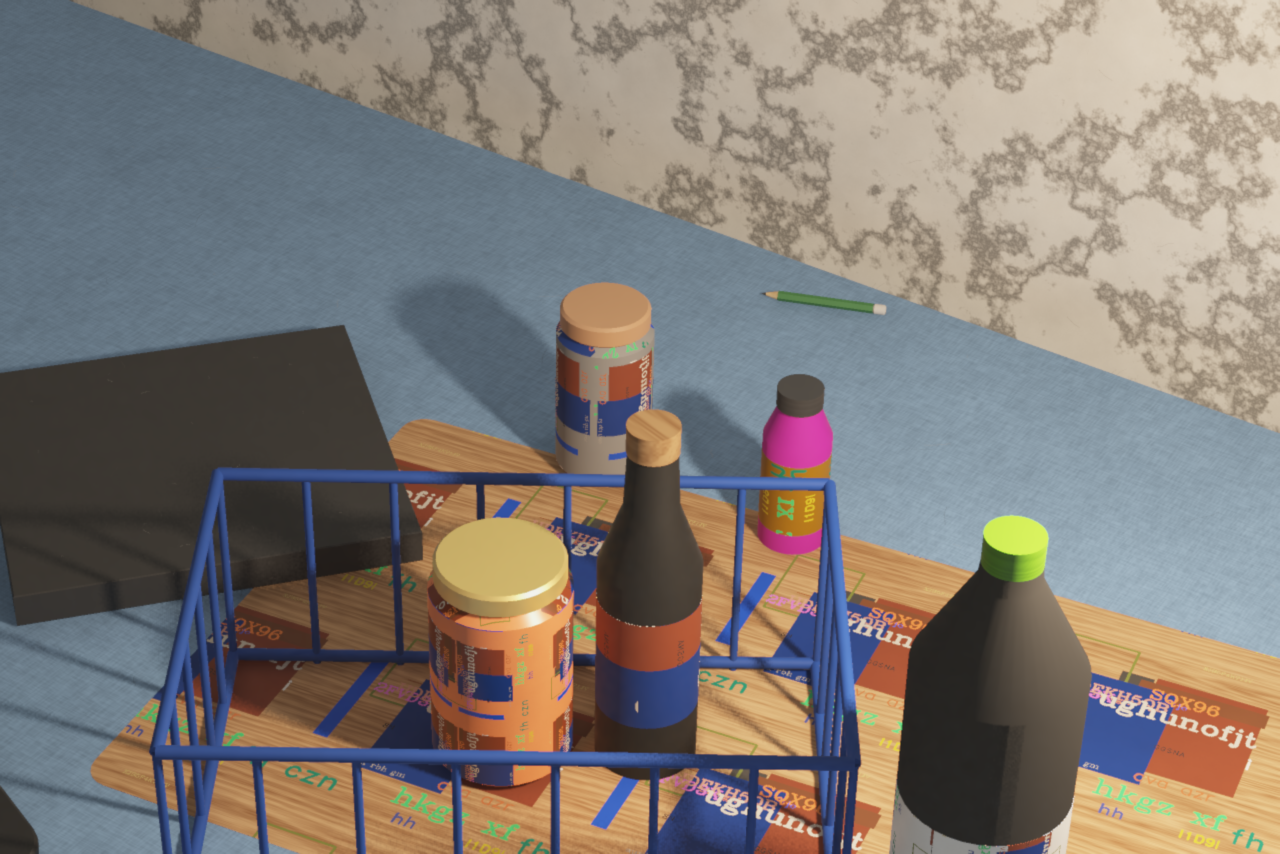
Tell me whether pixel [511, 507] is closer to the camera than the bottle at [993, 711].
nope
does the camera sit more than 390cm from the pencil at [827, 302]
nope
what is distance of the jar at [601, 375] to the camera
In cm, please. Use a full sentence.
Looking through the camera, the jar at [601, 375] is about 176cm away.
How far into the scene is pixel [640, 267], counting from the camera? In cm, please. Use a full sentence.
The estimated depth of pixel [640, 267] from the camera is 205cm.
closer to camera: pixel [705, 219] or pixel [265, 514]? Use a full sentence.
Between pixel [705, 219] and pixel [265, 514], the one more in the foreground is pixel [265, 514].
